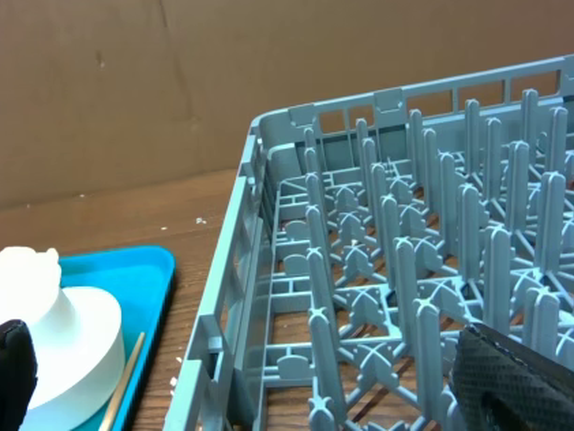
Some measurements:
**Question:** How far is it from the fingertips to the teal tray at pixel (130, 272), in cm? Format: JSON
**Answer:** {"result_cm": 39.3}

**Question:** Tell me the gap between the fingertips and the grey dish rack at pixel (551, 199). Report lengths in cm. Format: JSON
**Answer:** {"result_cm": 29.7}

